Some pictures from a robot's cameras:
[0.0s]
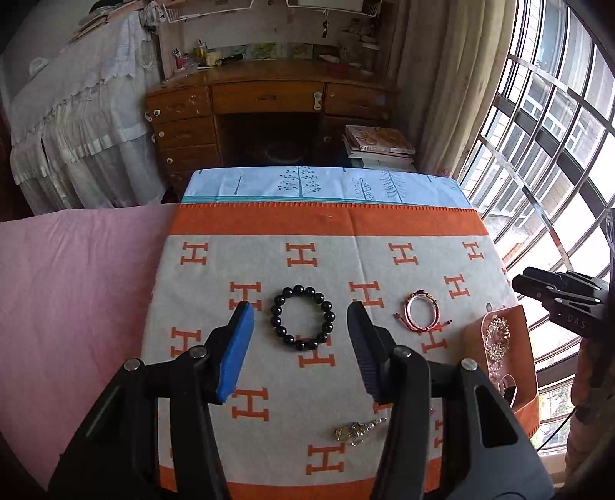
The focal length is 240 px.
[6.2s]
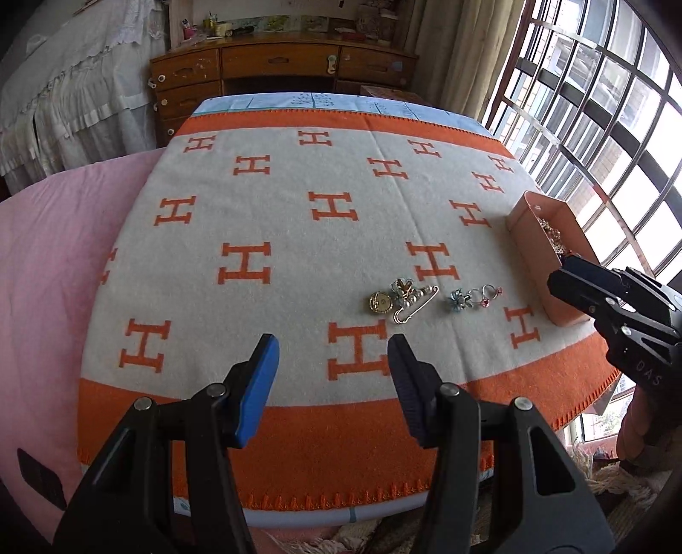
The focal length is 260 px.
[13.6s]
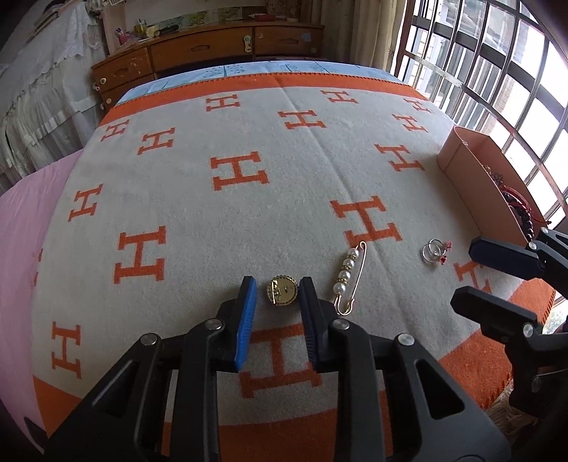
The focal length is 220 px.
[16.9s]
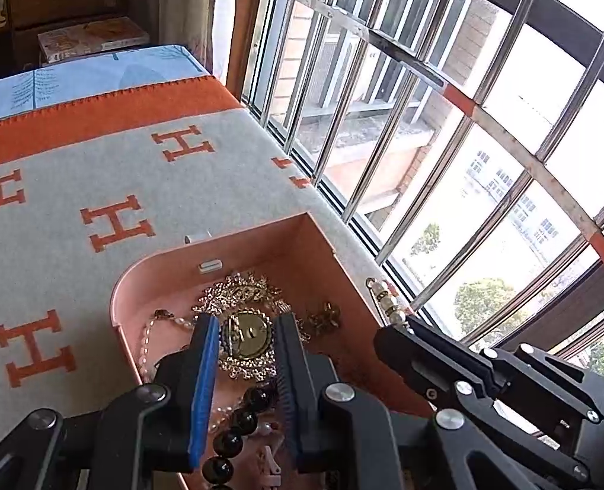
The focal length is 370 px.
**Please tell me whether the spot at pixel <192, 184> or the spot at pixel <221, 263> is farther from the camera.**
The spot at pixel <192, 184>

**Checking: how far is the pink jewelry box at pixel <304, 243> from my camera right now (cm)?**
About 24.0 cm

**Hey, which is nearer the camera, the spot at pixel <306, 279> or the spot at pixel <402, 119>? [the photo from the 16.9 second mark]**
The spot at pixel <306, 279>

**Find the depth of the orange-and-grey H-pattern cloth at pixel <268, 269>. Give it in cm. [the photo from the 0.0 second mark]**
About 34.9 cm

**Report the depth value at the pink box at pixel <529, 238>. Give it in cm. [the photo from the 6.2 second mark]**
About 25.0 cm

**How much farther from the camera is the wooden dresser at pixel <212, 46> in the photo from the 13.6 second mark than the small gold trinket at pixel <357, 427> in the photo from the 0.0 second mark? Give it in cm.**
51.7 cm

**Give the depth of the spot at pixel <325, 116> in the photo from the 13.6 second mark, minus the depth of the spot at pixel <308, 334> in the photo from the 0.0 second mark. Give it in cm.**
-4.8 cm

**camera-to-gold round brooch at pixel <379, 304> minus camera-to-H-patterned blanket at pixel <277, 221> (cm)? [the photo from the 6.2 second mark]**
About -4.1 cm

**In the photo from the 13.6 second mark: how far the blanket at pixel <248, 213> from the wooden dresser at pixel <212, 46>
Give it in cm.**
About 102.9 cm

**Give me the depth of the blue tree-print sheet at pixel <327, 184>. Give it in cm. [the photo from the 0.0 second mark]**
About 47.3 cm

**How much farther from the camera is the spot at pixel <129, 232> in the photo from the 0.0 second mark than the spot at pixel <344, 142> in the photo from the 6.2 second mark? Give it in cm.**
17.4 cm

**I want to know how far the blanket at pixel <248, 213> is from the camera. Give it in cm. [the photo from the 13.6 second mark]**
About 15.9 cm

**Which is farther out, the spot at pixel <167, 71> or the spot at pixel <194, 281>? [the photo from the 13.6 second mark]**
The spot at pixel <167, 71>

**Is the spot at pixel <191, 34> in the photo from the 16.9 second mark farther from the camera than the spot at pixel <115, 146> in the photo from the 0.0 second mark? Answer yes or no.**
No

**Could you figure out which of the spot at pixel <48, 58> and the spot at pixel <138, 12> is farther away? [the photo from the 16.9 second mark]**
The spot at pixel <138, 12>

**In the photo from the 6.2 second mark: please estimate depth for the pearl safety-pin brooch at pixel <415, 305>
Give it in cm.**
About 21.2 cm

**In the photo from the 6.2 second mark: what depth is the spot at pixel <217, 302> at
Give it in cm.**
About 19.5 cm

